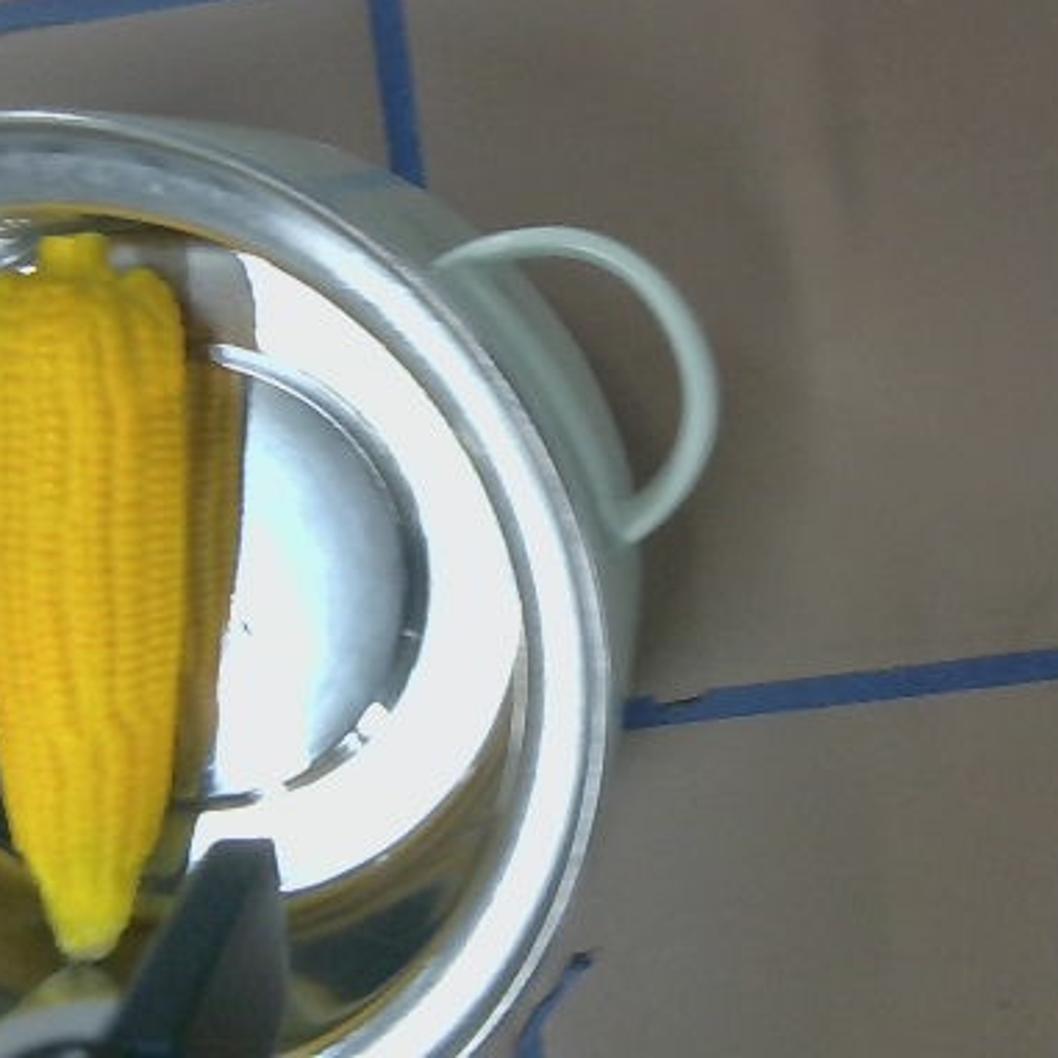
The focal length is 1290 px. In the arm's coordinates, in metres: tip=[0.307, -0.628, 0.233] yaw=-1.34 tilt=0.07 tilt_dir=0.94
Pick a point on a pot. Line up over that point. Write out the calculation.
Pot: at (351, 273)
Going straight down, the gripper lands at: (651, 543)
Gap right in the image ≈ -0.059 m
Gap up in the image ≈ 0.078 m
Image right, in the arm's axes = (cos(yaw), sin(yaw)) = (cos(-1.34), sin(-1.34)) = (0.229, -0.973)
Image up, in the arm's axes = (-sin(yaw), cos(yaw)) = (0.973, 0.229)
Move = gap right × image right + gap up × image up = -0.059 × (0.229, -0.973) + 0.078 × (0.973, 0.229) = (0.062, 0.075) m
Target = tip + move = (0.307, -0.628) + (0.062, 0.075) = (0.369, -0.553) m
Distance to move = √(0.062² + 0.075²) = 0.097 m
Lined up before the move (within 0.02 m)? 0.097 ≥ 0.02, so no
